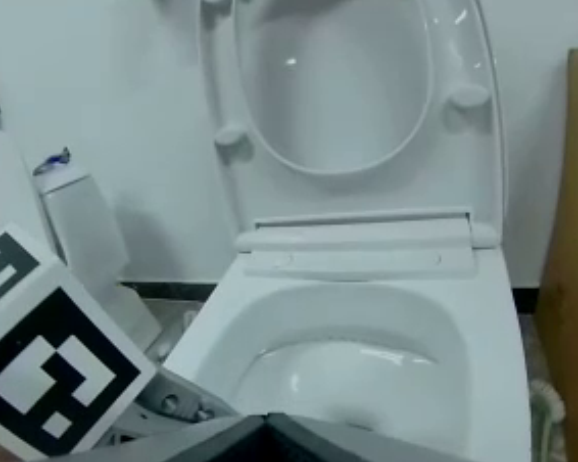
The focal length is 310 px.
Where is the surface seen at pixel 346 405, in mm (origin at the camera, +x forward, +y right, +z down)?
(416, 89, 260)

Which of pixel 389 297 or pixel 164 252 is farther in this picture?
pixel 164 252

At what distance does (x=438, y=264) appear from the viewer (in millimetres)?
343

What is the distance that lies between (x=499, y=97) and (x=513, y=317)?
234mm

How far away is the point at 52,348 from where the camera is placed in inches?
3.43

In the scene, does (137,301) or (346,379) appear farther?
(137,301)

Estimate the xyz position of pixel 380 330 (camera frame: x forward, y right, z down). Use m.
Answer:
(0.388, 0.123, 0.129)

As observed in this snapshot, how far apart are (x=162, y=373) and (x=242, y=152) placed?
0.332 m

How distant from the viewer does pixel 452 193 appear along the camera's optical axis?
364mm

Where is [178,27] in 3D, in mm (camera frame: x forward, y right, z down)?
(680, -265, -514)

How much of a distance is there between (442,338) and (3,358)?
36.0 cm

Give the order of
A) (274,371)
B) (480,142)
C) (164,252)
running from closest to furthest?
1. (480,142)
2. (274,371)
3. (164,252)

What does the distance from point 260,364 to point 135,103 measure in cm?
81.6

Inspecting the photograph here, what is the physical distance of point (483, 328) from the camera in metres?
0.262

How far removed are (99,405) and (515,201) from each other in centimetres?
81.8

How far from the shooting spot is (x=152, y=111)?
82.1cm

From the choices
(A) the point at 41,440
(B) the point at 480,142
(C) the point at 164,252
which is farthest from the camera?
(C) the point at 164,252

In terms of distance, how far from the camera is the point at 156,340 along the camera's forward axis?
1007mm

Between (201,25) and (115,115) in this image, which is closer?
(201,25)

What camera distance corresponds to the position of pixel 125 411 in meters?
0.130

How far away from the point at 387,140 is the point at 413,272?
0.177 metres

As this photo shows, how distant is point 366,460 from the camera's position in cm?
6.3

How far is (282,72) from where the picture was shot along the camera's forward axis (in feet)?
1.395
